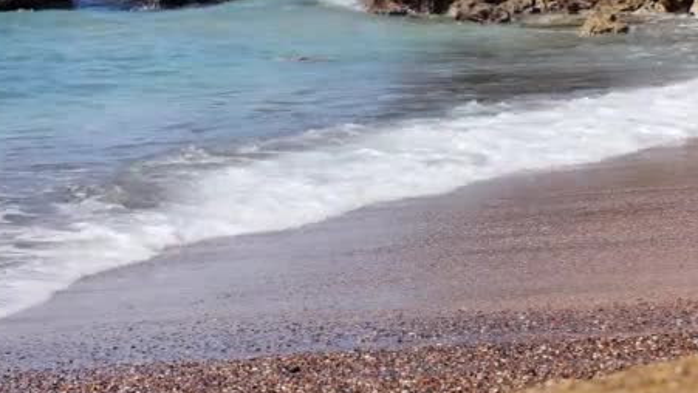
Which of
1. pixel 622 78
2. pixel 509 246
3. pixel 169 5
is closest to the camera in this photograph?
pixel 509 246

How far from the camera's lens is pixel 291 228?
726cm

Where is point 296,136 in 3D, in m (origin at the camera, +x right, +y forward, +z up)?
(-0.49, 10.73, 0.55)

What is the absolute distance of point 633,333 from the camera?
4.96 m

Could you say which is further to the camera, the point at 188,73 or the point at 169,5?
the point at 169,5

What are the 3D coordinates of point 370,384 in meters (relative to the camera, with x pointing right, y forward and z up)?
(0.08, 4.39, -0.71)

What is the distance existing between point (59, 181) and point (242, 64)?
946cm

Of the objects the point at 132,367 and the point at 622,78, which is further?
the point at 622,78

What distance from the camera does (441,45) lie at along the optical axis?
21.2 metres

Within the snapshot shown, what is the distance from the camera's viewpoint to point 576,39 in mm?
21216

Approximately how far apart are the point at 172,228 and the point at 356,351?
8.80ft

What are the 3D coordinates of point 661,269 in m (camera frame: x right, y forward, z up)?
(1.63, 5.99, -0.38)

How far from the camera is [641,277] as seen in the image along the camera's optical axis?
5857 millimetres

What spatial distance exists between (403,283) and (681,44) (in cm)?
1446

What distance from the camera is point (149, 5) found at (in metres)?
32.9

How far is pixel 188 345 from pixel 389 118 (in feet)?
22.9

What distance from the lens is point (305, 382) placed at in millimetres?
4447

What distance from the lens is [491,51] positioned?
1962 cm

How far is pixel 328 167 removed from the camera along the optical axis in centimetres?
911

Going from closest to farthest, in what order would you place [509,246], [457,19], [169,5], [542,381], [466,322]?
1. [542,381]
2. [466,322]
3. [509,246]
4. [457,19]
5. [169,5]

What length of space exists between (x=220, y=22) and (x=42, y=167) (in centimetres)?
1792

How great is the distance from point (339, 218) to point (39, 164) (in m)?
3.31
